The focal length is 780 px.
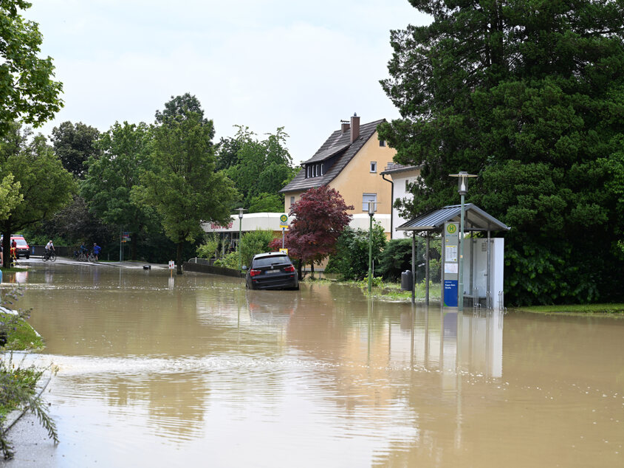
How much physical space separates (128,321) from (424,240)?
20.3 meters

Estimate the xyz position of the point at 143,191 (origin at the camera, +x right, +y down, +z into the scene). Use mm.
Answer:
(-12371, -3119, 57277)

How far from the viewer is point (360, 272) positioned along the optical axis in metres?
40.9

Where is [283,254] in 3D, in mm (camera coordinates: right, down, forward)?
(-1248, 880, 33859)

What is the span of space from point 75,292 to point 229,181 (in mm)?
28688

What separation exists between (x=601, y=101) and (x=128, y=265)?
47.1 meters

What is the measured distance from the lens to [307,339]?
50.4 ft

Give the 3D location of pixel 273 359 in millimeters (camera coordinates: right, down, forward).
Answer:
(-601, 1968, 12218)

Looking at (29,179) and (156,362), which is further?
(29,179)

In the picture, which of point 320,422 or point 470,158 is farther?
point 470,158

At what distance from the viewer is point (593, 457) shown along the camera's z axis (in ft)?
21.9

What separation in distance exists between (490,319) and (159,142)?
37.7 meters

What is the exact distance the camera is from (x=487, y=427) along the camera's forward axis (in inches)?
305

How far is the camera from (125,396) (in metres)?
8.92

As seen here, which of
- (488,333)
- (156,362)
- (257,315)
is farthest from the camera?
(257,315)

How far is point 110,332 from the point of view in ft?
51.2

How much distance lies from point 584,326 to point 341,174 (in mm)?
41142

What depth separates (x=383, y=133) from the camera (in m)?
28.3

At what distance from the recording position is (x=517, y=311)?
24120 millimetres

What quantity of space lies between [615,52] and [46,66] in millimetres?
17717

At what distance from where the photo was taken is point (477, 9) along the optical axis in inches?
1052

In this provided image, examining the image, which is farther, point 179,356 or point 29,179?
point 29,179

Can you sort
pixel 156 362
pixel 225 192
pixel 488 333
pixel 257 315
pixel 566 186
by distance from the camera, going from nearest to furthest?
pixel 156 362 < pixel 488 333 < pixel 257 315 < pixel 566 186 < pixel 225 192
